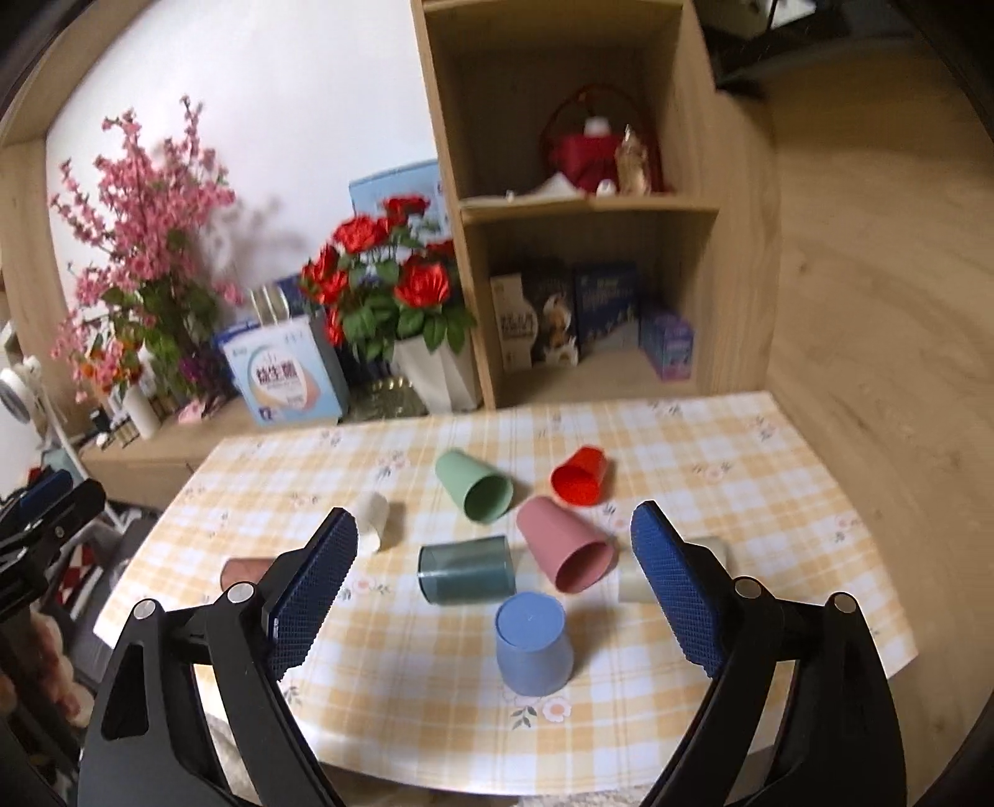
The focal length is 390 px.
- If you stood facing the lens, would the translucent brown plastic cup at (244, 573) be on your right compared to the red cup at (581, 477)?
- yes
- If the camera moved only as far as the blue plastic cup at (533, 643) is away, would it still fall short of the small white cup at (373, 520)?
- yes
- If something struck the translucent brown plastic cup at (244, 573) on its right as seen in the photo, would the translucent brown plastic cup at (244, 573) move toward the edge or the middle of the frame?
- the edge
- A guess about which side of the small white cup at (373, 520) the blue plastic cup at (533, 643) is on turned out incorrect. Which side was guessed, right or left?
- left
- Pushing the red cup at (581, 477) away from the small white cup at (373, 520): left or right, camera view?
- right
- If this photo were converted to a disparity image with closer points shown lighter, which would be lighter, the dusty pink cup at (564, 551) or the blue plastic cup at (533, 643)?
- the blue plastic cup
